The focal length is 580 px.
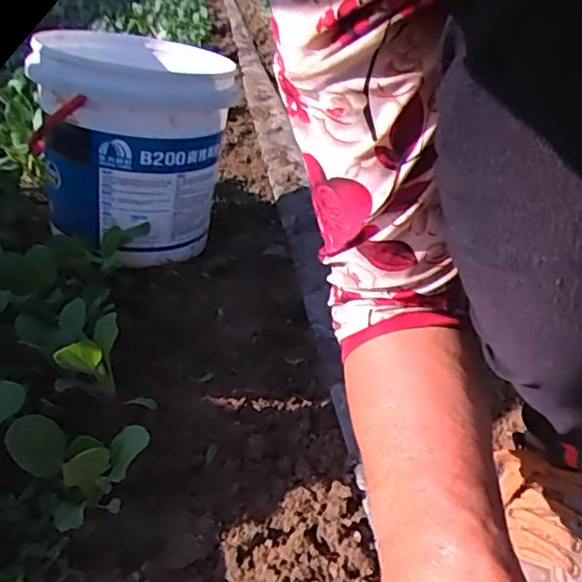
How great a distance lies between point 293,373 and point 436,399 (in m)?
0.387

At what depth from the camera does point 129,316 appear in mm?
654

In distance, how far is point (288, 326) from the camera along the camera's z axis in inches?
28.16

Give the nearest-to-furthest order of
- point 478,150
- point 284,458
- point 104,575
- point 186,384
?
point 478,150 → point 104,575 → point 284,458 → point 186,384

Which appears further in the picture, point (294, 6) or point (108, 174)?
point (108, 174)

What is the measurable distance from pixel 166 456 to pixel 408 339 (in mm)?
289

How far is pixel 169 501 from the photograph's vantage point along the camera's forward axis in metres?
0.463

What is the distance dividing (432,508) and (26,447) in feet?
0.973

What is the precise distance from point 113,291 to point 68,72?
0.261m

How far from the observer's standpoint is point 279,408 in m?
0.583

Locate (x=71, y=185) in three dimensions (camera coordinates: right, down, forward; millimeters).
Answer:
(-293, -141, 774)

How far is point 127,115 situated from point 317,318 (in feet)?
1.094

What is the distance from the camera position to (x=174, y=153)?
0.735 metres

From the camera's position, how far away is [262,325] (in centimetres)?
70.4

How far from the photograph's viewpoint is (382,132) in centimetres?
24.8

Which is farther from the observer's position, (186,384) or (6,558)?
(186,384)

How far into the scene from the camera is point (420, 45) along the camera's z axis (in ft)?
0.743

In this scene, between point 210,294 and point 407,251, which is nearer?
point 407,251

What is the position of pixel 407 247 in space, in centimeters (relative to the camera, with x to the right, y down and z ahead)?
(5.8, -2.2, 29.0)

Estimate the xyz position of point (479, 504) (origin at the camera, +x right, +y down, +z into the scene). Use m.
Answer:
(0.073, 0.083, 0.225)

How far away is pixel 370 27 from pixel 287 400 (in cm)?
44.6

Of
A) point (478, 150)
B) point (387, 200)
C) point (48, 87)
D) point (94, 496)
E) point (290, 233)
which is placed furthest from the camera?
point (290, 233)

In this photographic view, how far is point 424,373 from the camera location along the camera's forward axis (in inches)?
11.25
